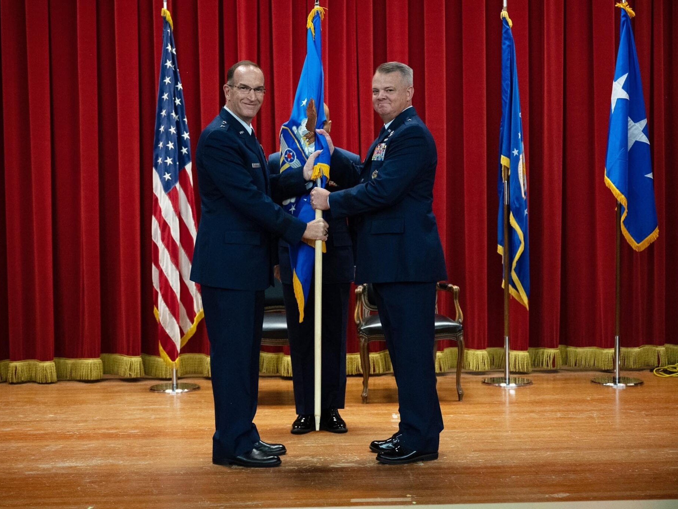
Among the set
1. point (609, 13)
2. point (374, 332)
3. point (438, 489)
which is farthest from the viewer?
point (609, 13)

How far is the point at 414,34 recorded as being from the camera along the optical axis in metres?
5.57

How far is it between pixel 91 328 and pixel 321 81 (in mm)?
2781

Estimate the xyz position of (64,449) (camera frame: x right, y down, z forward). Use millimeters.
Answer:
(-1319, 935, 3562)

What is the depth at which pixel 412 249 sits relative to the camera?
3250 millimetres

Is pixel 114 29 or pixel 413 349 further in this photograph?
pixel 114 29

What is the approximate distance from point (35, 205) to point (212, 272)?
269 centimetres

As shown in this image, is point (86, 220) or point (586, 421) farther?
point (86, 220)

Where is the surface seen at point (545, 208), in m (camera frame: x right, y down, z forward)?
(1.53, -0.34, 5.54)

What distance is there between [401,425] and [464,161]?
107 inches

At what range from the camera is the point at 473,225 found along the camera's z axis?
5498mm

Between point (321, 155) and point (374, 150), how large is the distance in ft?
0.86

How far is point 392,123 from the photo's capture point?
3358mm

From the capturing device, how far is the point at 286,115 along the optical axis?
17.7ft

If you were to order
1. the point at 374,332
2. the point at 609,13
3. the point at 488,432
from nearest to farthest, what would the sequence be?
the point at 488,432
the point at 374,332
the point at 609,13

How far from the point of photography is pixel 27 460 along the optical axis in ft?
11.0

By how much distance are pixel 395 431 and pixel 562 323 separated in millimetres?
2325

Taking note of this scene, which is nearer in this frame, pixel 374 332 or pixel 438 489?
pixel 438 489

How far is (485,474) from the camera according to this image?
3099 mm

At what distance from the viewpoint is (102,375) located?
546cm

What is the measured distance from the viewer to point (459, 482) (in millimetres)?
2995

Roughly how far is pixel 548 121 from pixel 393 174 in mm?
2745

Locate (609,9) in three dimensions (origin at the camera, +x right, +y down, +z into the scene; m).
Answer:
(2.00, -1.81, 5.55)
